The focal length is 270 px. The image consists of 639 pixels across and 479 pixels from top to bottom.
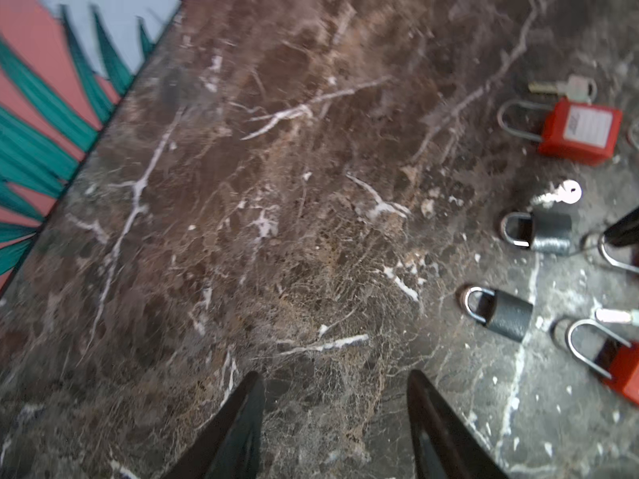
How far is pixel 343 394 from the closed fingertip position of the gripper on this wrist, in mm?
171

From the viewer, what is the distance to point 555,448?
204 mm

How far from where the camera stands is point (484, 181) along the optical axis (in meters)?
0.237

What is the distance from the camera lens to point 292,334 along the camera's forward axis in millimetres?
261

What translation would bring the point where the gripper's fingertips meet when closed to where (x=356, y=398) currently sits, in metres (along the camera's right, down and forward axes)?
(0.029, 0.084, 0.146)

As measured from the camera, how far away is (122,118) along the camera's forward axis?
338mm

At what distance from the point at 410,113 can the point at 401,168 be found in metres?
0.054

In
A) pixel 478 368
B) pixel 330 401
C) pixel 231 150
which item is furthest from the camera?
pixel 231 150

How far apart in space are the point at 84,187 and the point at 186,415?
27.4 centimetres

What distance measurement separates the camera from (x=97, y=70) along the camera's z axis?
33.9 cm

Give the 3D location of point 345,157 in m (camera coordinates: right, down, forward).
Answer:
(0.026, -0.078, 0.269)

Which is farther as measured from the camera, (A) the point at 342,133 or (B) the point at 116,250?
(B) the point at 116,250

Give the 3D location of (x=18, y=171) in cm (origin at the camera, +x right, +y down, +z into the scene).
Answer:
(-35.0, -7.4, 32.8)

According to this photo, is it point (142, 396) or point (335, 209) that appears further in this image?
point (142, 396)

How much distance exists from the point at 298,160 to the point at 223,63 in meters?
0.150

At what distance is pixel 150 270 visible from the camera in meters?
0.304

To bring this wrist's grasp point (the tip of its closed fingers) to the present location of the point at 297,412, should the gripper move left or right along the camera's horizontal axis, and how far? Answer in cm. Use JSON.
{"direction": "left", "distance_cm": 2.3}

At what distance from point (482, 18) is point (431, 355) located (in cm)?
30.8

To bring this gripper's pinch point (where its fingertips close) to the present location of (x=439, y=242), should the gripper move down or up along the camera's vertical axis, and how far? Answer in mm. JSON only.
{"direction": "up", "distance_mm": 46}

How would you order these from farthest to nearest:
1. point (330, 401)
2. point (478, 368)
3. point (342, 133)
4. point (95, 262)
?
point (95, 262) > point (342, 133) > point (330, 401) > point (478, 368)

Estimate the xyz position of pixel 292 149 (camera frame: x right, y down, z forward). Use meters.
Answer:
(-0.027, -0.090, 0.283)

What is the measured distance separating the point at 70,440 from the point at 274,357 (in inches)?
9.41

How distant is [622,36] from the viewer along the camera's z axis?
8.81 inches

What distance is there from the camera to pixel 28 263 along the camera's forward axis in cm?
34.2

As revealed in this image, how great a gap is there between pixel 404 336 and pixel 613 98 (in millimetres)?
270

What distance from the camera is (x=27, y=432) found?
313mm

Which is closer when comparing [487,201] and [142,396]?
[487,201]
